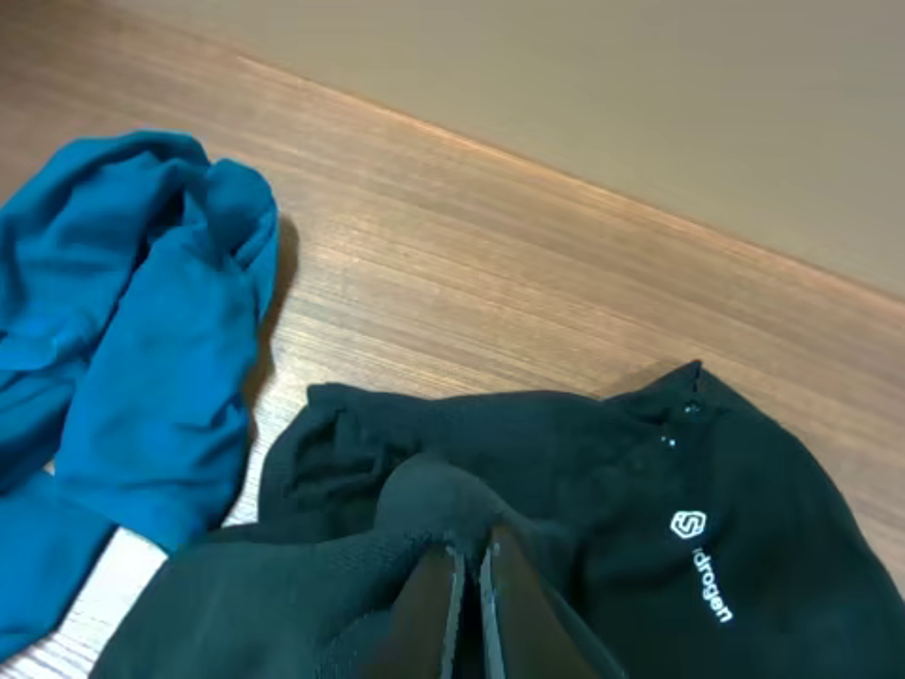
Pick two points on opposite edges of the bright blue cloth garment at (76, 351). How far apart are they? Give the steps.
Real size ≈ 28.3 cm
Opposite edges: (76, 142), (76, 591)
Size in the image = 591 - 142 = 449 px
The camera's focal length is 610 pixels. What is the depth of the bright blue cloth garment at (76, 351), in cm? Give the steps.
Depth = focal length × real size / size in the image = 610 × 28.3 / 449 = 38.4 cm
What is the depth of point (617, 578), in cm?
39.2
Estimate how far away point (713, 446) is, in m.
0.440
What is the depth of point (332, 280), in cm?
50.1
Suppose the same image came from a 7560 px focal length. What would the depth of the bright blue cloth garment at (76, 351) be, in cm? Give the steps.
Depth = focal length × real size / size in the image = 7560 × 28.3 / 449 = 476.5 cm
